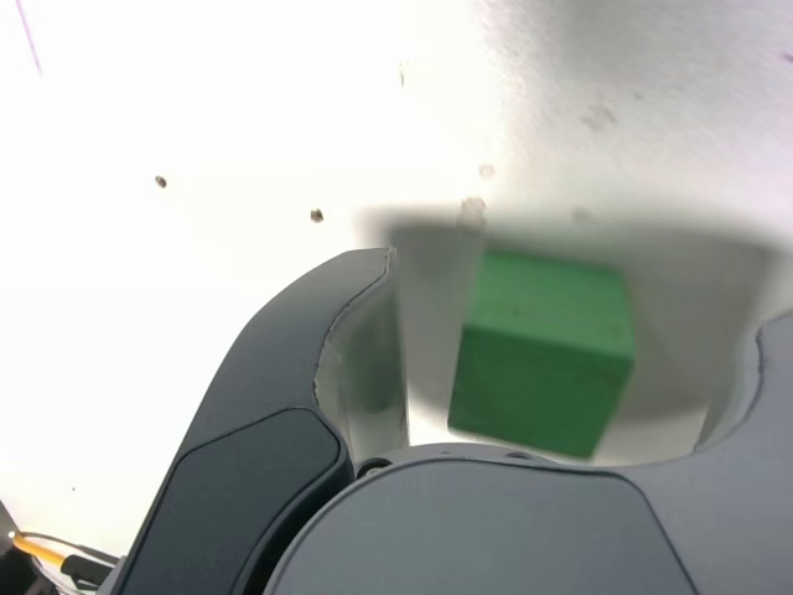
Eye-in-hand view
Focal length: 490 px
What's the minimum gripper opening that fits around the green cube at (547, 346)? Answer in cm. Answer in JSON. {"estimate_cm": 3.9}
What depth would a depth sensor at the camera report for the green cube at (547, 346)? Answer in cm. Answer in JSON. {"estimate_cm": 11.2}
